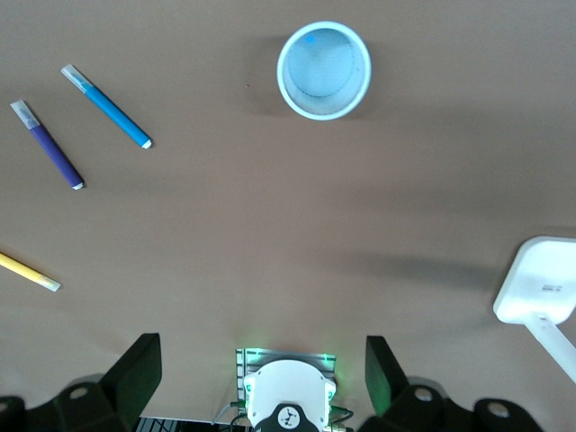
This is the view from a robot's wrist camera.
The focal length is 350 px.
Question: camera to point [261, 140] distance pls
Roughly is fine. Write numbers in words.
Answer: Nineteen inches

Question: How much further from the lens than point [41, 114] is point [174, 263]? Roughly is fine. Write numbers in words.
Answer: Four inches

Question: Quick one: how much further out is point [468, 257] than point [252, 53]? Roughly is fine. Write numbers in words.
Answer: Five inches

